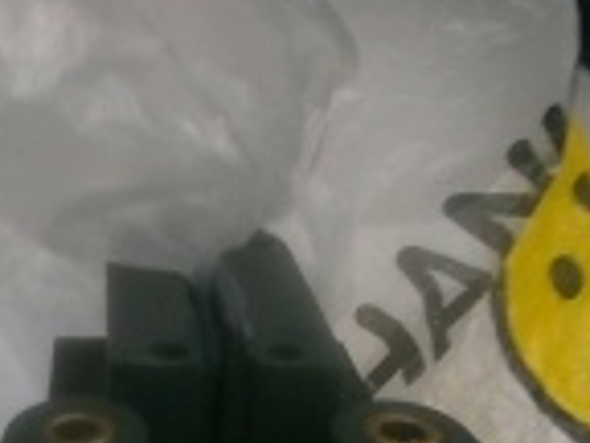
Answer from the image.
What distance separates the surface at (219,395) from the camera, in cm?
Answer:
8.6
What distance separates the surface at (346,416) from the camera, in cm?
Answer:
7.6
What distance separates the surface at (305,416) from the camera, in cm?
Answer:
8.0
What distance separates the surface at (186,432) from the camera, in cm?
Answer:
8.1
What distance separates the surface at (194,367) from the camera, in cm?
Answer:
8.1
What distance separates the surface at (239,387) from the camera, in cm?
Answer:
8.2
